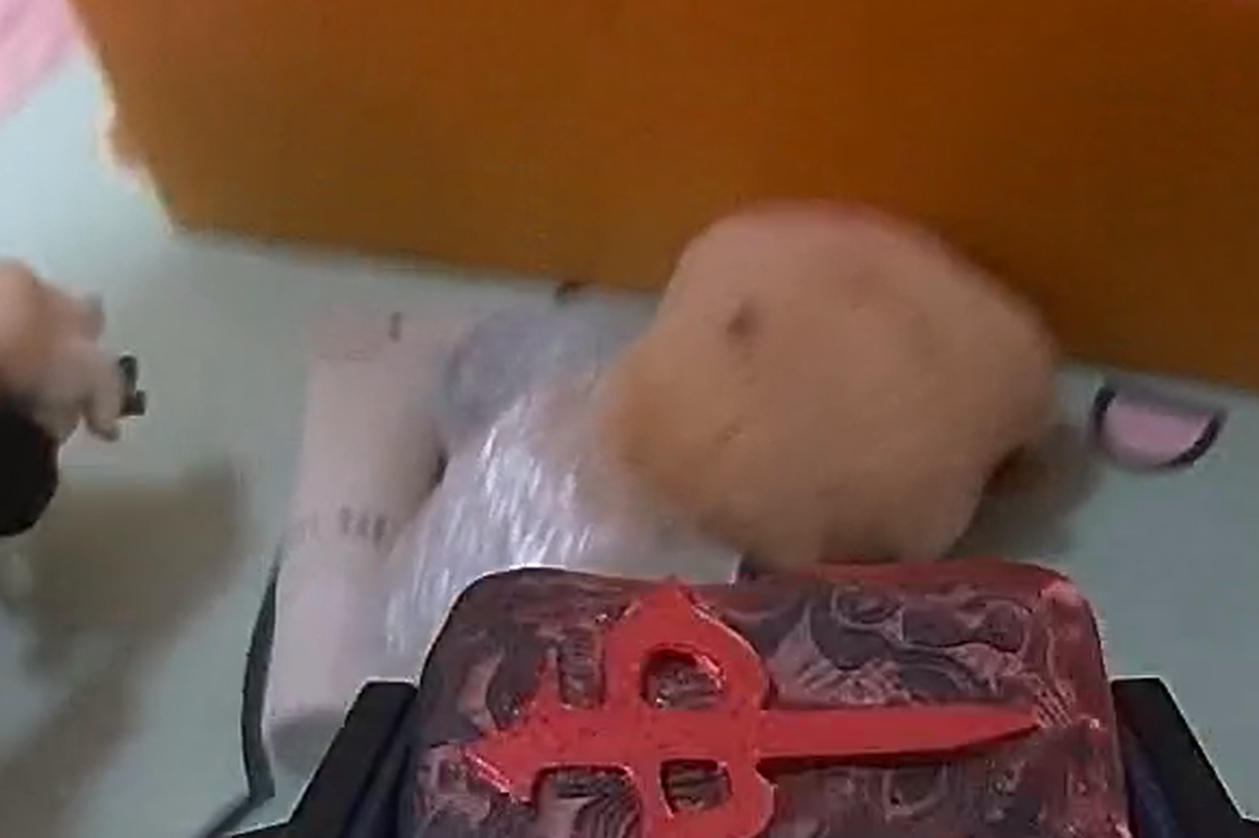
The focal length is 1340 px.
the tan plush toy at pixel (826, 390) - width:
5 centimetres
